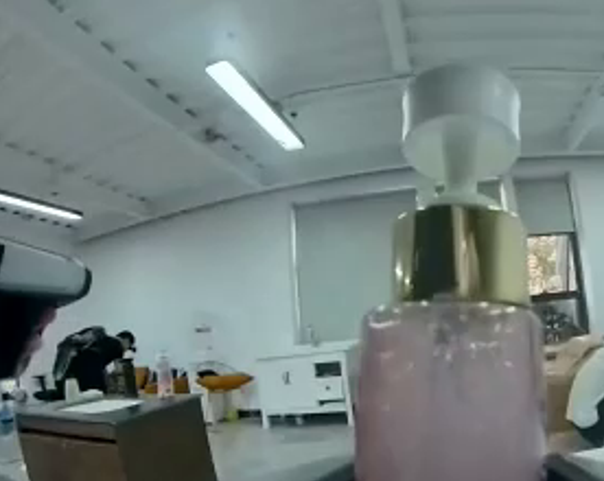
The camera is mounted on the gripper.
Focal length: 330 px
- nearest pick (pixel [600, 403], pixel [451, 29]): pixel [600, 403]
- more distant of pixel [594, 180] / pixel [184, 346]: pixel [184, 346]
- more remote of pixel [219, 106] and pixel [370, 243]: pixel [370, 243]
